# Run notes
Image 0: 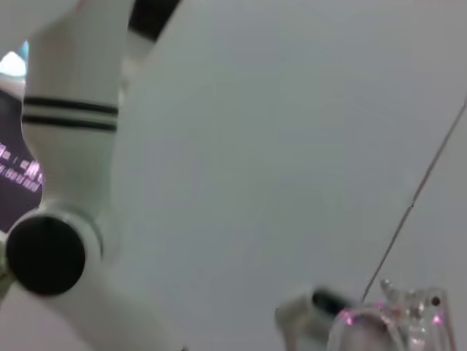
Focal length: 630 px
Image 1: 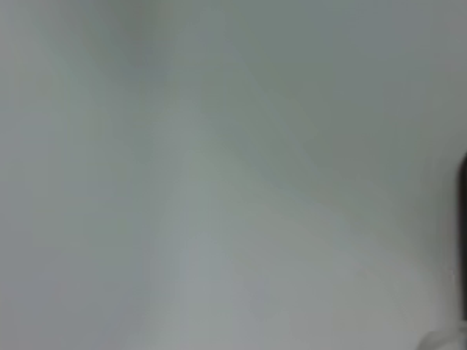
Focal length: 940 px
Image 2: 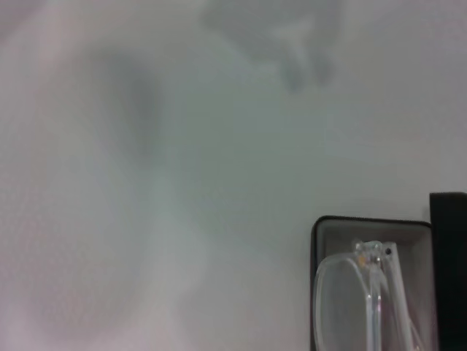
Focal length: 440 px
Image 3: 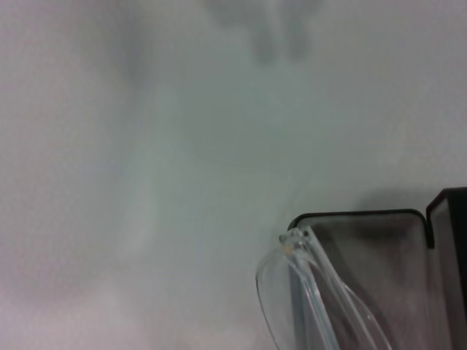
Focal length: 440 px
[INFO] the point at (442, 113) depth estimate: 26.1 centimeters
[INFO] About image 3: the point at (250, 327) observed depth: 23.1 centimeters
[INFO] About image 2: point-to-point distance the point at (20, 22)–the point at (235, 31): 14.8 centimeters
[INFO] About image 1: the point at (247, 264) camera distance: 31.7 centimeters
